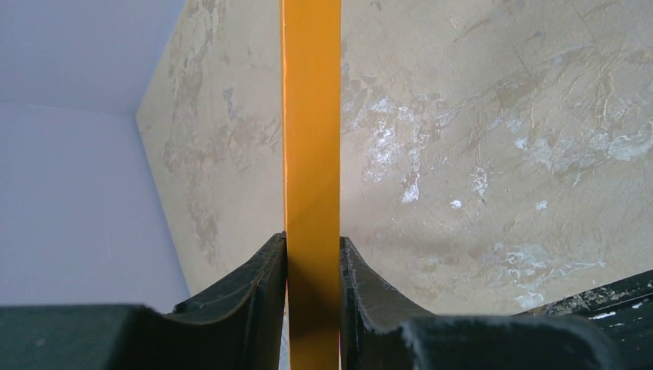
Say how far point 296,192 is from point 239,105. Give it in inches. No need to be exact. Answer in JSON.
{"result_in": 18}

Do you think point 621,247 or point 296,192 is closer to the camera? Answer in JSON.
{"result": "point 296,192"}

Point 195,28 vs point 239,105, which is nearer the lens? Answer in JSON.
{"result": "point 239,105"}

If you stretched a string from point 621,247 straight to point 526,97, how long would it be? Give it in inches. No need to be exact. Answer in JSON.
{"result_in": 5}

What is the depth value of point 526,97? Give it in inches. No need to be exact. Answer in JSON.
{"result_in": 11}

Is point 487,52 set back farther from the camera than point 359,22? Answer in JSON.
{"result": false}

